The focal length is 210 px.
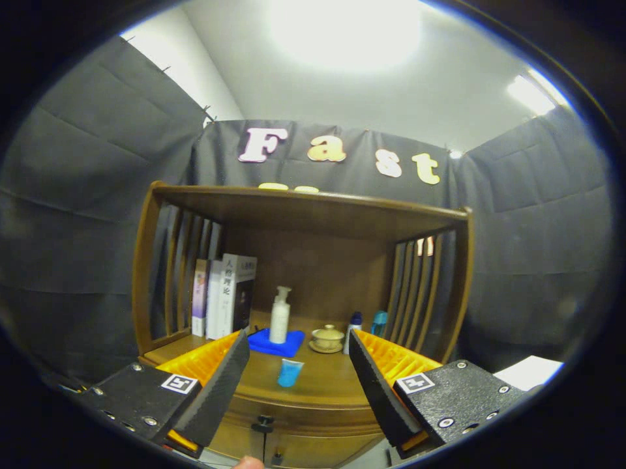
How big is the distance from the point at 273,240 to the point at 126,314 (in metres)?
0.81

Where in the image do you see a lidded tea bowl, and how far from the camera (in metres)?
(327,338), 0.469 metres

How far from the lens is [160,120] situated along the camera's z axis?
0.80 metres

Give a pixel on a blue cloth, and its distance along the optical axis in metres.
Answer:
(278, 343), 0.466 metres

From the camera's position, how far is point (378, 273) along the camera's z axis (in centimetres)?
61.0

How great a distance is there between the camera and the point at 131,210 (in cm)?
71.0

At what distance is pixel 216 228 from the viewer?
58.8 centimetres

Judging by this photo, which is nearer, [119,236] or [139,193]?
[119,236]

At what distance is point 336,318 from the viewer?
59.0 centimetres

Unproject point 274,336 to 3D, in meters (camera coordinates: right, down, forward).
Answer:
(-0.093, 0.297, 0.479)

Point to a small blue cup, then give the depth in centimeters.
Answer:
(289,372), 30.5 centimeters

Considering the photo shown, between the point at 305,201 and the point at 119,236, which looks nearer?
the point at 305,201

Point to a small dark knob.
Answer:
[263,425]

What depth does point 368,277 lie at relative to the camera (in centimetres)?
60.9

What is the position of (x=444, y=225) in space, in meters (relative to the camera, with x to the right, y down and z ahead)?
(0.244, -0.021, 0.343)

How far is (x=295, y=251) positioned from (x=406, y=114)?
2247mm

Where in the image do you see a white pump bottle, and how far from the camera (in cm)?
(280,316), 49.3 cm

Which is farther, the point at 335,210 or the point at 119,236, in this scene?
the point at 119,236

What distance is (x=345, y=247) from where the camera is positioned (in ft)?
2.05

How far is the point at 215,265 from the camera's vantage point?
45.8 centimetres

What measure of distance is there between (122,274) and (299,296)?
2.600 feet

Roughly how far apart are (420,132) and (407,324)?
2.37 m
